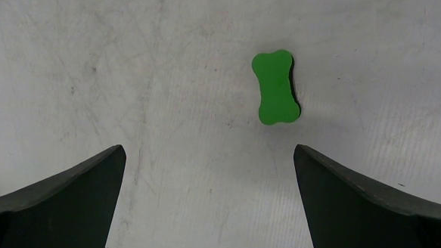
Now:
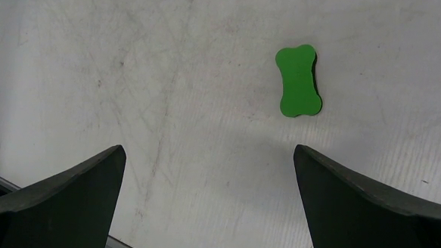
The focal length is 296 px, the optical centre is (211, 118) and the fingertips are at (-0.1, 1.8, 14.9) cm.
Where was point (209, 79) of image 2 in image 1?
[186, 84]
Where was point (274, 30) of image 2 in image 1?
[249, 33]
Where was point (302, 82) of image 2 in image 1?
[279, 89]
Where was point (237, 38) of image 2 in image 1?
[211, 42]
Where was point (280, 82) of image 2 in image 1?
[257, 88]
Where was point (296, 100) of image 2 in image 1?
[275, 107]
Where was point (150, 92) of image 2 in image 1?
[126, 99]
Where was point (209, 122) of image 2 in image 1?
[188, 130]
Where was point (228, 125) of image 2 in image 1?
[207, 132]
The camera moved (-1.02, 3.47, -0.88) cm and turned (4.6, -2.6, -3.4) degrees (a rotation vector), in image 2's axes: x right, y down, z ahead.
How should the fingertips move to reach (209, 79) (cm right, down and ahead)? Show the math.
Same point in image 1: (186, 84)
Lens distortion: small
Corrected for the turn = (186, 84) rotated by (-4.6, 2.6, 3.4) degrees = (201, 107)
Disparity in y = 107 - 79 = 28 px
Pixels from centre = 107 - 118 = -11 px
Depth = (focal length · move down - pixels from centre · move ahead) / disparity = (296 · 3.47 - (-11) · (-0.88)) / 28 = (1027.12 - 9.68) / 28 = 1017.44 / 28 = 36.3 cm
Right of the camera = (x - centre x) · depth / focal length = (209 - 211) · 36.3 / 296 = -0.2 cm
Down from the camera = (y - centre y) · depth / focal length = (79 - 118) · 36.3 / 296 = -4.8 cm
Offset = (right, down, depth) - fingertips = (-0.2, -4.8, 36.3) - (-0.1, 1.8, 14.9) = (-0.1, -6.6, 21.4) cm
Between the fingers? no
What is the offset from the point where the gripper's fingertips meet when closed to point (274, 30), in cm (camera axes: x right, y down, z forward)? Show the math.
Same point in image 1: (249, 33)
Lens distortion: small
Corrected for the turn = (249, 33) rotated by (-4.6, 2.6, 3.4) degrees = (266, 60)
Disparity in y = 60 - 30 = 30 px
Pixels from centre = 60 - 118 = -58 px
Depth = (focal length · move down - pixels from centre · move ahead) / disparity = (296 · 3.47 - (-58) · (-0.88)) / 30 = (1027.12 - 51.04) / 30 = 976.08 / 30 = 32.5 cm
Right of the camera = (x - centre x) · depth / focal length = (274 - 211) · 32.5 / 296 = 6.9 cm
Down from the camera = (y - centre y) · depth / focal length = (30 - 118) · 32.5 / 296 = -9.7 cm
Offset = (right, down, depth) - fingertips = (6.9, -9.7, 32.5) - (-0.1, 1.8, 14.9) = (7.0, -11.5, 17.6) cm
Between the fingers? no
